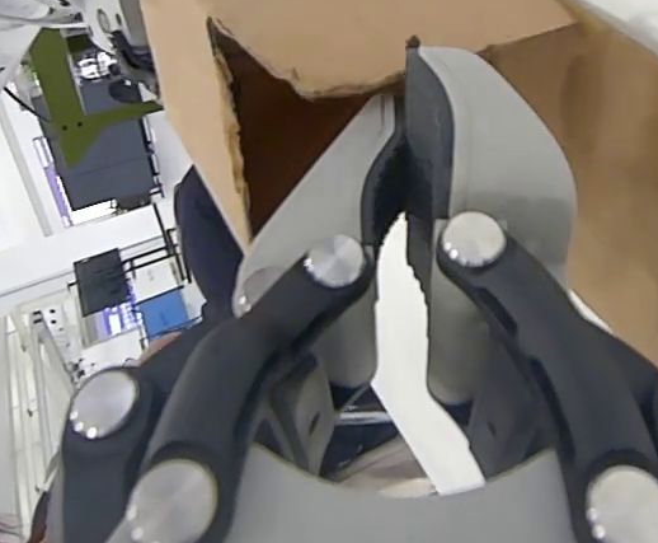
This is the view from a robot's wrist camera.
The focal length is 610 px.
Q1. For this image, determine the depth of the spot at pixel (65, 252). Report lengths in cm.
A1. 597.6 cm

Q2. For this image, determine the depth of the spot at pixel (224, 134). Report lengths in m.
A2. 0.150 m

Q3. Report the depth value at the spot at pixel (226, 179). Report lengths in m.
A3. 0.165 m

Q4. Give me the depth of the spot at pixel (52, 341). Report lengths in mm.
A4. 6126 mm

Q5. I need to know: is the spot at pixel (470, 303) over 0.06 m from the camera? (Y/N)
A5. Y

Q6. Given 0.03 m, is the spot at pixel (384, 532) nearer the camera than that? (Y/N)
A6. N

